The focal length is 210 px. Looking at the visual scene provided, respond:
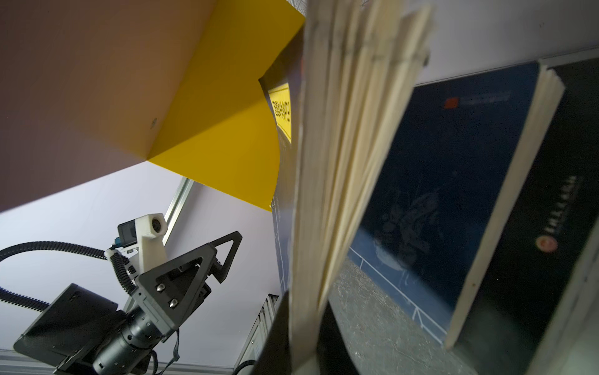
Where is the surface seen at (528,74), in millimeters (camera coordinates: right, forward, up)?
(96, 88, 42)

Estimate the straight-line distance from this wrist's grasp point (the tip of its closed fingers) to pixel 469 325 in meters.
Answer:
0.08

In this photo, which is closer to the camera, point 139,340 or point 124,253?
point 139,340

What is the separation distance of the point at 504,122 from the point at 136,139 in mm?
222

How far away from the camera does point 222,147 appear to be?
0.21 m

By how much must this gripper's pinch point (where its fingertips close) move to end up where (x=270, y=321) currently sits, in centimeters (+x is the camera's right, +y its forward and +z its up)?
(-9.9, 57.0, -36.7)

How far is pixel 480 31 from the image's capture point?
1.100ft

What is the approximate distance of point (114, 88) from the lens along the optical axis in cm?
10.1

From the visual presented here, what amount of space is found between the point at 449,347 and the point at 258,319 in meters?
0.78

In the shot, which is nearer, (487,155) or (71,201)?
(487,155)

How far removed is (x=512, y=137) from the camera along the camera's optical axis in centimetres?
9.1

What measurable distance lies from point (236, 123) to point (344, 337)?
423mm

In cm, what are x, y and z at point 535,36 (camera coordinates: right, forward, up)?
(33.6, 30.1, 19.5)

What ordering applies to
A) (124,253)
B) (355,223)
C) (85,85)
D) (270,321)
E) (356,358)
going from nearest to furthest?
(355,223)
(85,85)
(124,253)
(356,358)
(270,321)

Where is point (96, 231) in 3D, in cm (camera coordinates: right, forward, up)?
(-52.7, 53.5, -12.1)

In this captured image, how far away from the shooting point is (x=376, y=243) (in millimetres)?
146

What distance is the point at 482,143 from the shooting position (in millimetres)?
100

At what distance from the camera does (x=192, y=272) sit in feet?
0.83

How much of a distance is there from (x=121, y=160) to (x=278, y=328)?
0.15 metres

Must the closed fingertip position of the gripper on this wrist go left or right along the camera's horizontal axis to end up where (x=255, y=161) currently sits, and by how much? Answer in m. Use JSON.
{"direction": "left", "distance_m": 0.049}

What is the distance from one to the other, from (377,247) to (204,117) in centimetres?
18.8

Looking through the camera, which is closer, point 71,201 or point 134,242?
point 134,242

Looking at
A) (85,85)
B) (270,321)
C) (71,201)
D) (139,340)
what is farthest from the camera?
(270,321)

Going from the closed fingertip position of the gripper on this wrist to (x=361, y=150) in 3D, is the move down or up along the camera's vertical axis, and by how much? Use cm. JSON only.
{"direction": "up", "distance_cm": 5.8}

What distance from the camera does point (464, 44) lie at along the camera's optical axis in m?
0.37

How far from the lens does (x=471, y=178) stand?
0.338ft

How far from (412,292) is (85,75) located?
0.587ft
